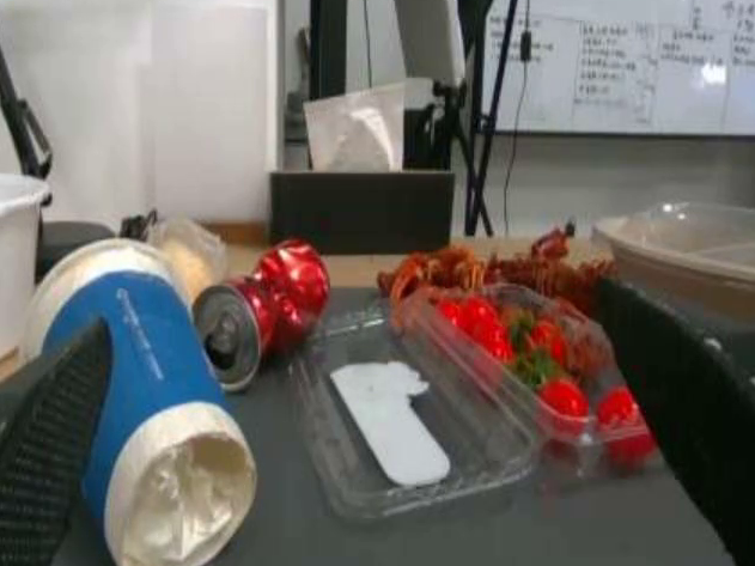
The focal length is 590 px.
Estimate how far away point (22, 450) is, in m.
0.082
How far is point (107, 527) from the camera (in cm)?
21.6
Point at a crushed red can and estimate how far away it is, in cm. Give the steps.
Pixel: (255, 315)
Edges: (243, 277), (289, 350)
Apparent span = sqrt((289 - 243)^2 + (350 - 277)^2) = 86 px
Physical span ≈ 5.7 cm
Distance from the camera = focal length * physical span / apparent span = 590 * 5.7 / 86 = 39.1 cm
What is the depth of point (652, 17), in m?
2.482
